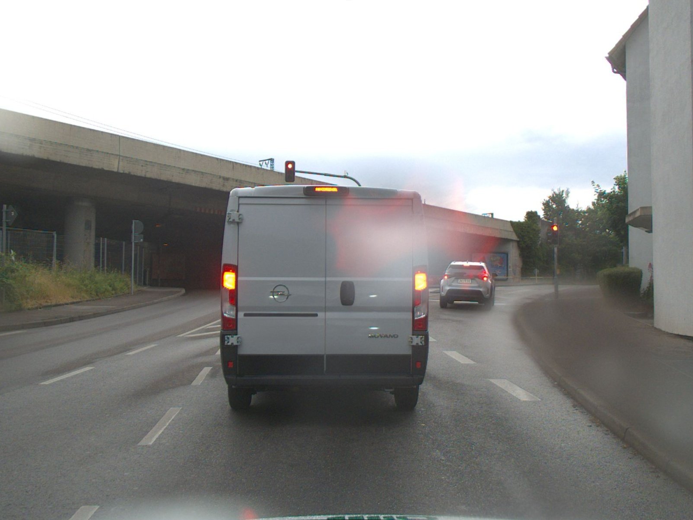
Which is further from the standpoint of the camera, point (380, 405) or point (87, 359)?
point (87, 359)

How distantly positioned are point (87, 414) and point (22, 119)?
1074 inches

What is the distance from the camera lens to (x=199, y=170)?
127 feet

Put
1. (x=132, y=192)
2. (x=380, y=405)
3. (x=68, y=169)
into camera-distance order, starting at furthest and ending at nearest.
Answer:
(x=132, y=192)
(x=68, y=169)
(x=380, y=405)

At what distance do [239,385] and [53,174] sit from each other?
31551 millimetres

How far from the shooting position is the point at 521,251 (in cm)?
7375

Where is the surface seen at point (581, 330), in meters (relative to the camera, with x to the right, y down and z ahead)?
(4.88, 1.40, 14.49)

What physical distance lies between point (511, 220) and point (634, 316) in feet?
180

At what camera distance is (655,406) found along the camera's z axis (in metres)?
7.10

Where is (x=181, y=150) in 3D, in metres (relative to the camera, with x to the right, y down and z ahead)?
(-8.90, -5.62, 37.75)

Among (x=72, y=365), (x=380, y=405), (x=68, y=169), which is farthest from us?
(x=68, y=169)

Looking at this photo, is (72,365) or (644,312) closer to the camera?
(72,365)

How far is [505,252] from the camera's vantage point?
7209 centimetres

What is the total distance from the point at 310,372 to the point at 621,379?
4392mm

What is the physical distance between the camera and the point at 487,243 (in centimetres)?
7228

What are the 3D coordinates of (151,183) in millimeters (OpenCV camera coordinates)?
(-10573, -3989, 37979)

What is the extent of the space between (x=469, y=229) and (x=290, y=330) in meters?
58.8

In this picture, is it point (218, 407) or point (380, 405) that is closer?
point (218, 407)

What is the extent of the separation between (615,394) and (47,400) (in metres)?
6.36

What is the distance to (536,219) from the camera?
74.6 m

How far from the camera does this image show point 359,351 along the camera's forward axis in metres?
6.71

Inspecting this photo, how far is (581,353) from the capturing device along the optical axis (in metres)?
11.0

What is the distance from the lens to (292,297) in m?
6.65
